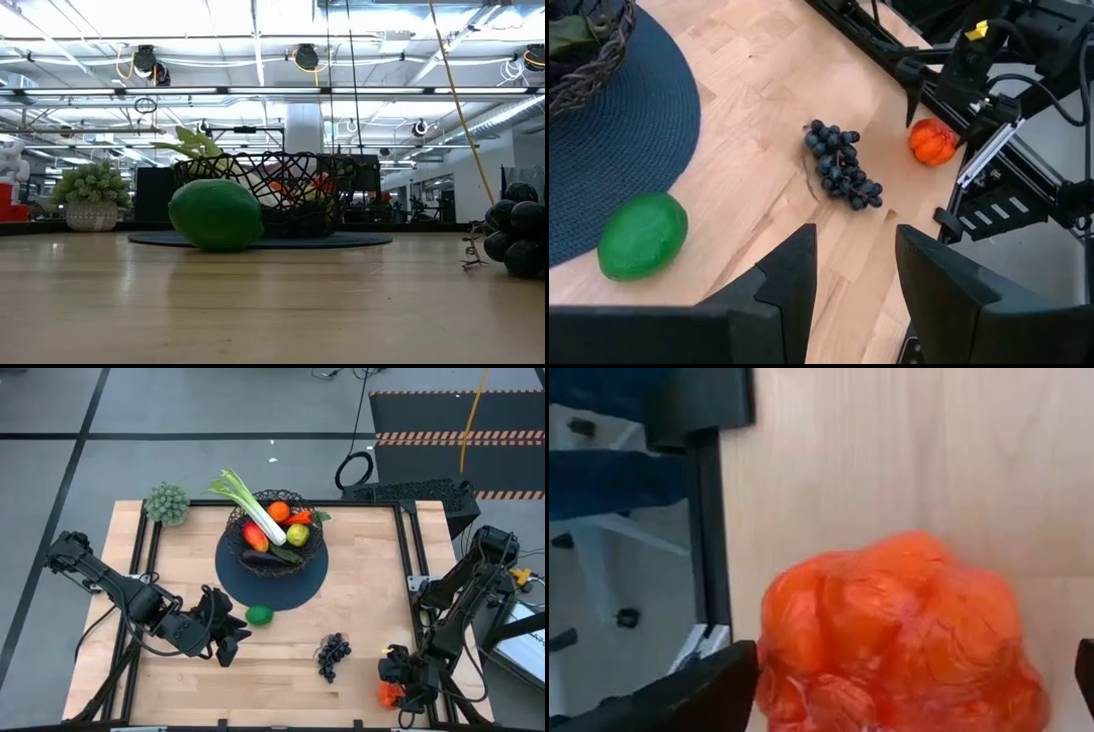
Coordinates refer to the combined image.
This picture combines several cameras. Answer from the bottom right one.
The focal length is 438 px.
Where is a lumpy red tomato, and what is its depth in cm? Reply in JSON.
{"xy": [893, 607], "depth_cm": 10.0}
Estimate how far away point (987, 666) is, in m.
0.096
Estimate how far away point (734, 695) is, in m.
0.092
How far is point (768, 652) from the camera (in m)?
0.111
